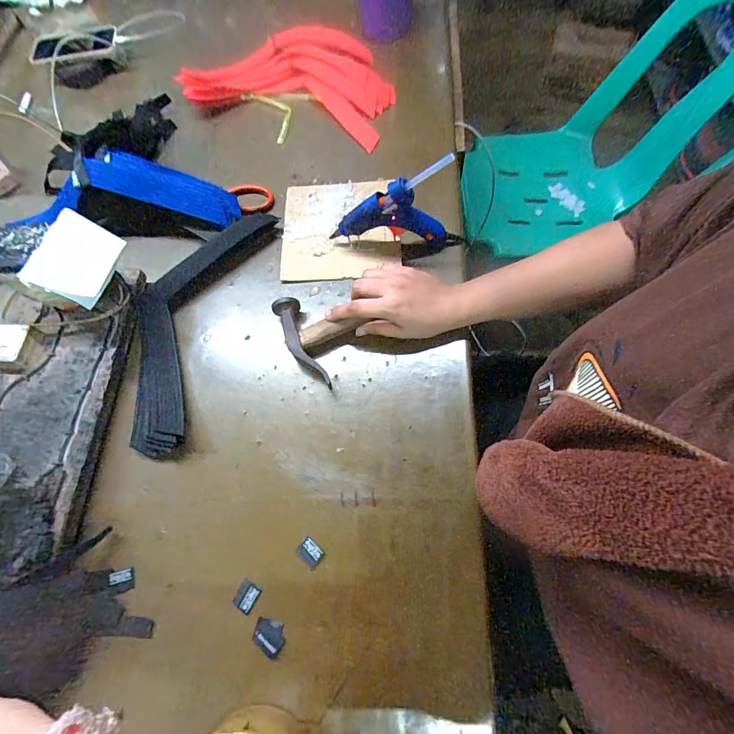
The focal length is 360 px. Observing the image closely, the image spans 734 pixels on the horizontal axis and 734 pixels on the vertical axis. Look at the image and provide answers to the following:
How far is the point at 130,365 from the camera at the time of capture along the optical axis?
42.0cm

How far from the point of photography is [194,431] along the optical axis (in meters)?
0.41

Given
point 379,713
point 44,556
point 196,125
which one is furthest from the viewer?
point 196,125

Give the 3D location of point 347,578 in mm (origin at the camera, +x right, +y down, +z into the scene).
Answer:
(-19, 202, 347)

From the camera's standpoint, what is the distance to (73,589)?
1.108 feet

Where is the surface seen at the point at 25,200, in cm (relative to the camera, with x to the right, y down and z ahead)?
(-51.8, -25.2, 55.1)

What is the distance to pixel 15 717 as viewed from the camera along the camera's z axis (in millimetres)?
223

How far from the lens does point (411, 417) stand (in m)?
0.40

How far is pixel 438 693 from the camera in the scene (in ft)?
1.00

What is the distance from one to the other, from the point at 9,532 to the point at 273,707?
0.929 ft

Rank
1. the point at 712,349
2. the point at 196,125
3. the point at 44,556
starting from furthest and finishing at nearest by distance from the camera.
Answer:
1. the point at 196,125
2. the point at 44,556
3. the point at 712,349

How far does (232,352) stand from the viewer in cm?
44.3

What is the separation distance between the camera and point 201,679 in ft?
1.07

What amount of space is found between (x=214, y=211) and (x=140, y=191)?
88mm

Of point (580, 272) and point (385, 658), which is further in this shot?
point (580, 272)

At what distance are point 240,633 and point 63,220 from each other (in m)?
0.44

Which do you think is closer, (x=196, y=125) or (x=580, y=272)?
(x=580, y=272)

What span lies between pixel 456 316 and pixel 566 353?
121mm

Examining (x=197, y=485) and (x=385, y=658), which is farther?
(x=197, y=485)

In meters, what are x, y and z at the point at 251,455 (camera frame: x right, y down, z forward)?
(-0.125, 0.096, 0.392)

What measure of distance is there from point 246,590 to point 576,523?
0.30 metres

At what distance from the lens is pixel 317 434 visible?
39.7 centimetres

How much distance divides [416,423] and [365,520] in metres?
0.11
